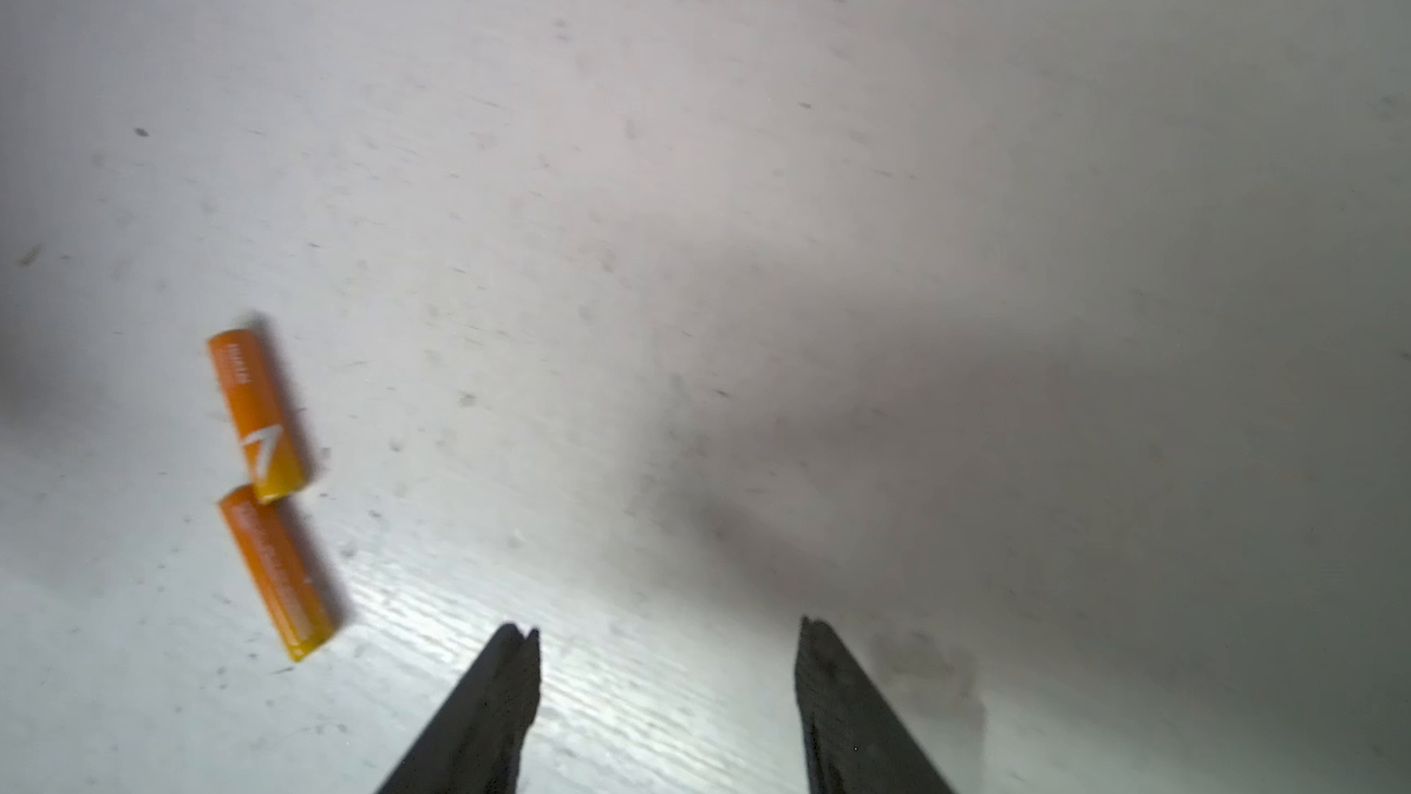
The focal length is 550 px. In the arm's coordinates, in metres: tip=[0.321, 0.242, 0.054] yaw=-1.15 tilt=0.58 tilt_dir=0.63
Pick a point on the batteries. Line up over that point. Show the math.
Batteries: pixel (261, 414)
Spot straight below the gripper: (680, 570)
Error right in the picture ≈ -0.107 m
Error up in the picture ≈ 0.036 m
Picture right, in the arm's axes = (cos(yaw), sin(yaw)) = (cos(-1.15), sin(-1.15)) = (0.408, -0.913)
Picture up, in the arm's axes = (-sin(yaw), cos(yaw)) = (0.913, 0.408)
Move = error right × picture right + error up × picture up = -0.107 × (0.408, -0.913) + 0.036 × (0.913, 0.408) = (-0.011, 0.112) m
New position = tip + move = (0.321, 0.242) + (-0.011, 0.112) = (0.310, 0.354) m
Distance to move = √((-0.011)² + 0.112²) = 0.113 m
Lined up before the move (within 0.02 m)? 0.113 ≥ 0.02, so no
